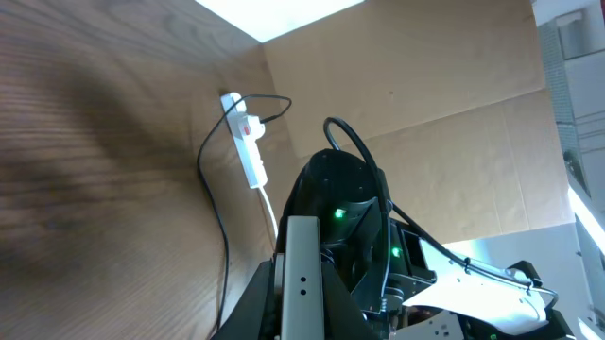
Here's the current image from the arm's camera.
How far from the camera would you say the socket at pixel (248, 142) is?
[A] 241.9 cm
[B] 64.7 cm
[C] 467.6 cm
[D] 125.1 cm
B

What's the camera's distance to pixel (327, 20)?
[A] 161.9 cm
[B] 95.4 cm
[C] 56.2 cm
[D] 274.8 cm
B

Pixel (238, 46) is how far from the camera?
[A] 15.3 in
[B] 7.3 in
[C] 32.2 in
C

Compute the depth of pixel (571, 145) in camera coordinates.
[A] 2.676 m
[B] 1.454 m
A

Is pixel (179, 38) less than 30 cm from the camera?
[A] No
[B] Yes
A

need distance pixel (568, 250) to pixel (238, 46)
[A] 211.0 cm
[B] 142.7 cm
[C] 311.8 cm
C

